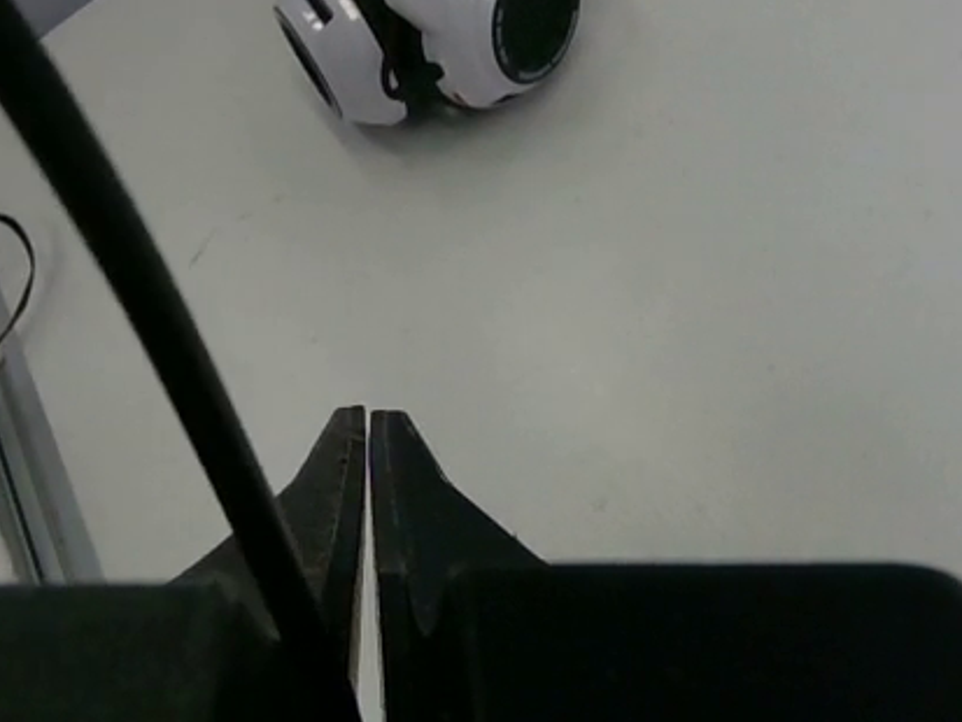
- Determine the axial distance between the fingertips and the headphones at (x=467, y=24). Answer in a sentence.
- The along-axis distance from the fingertips to the headphones at (x=467, y=24) works out to 10.9 in.
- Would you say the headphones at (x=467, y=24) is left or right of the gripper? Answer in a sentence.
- Horizontally, the headphones at (x=467, y=24) is offset from the gripper to the right.
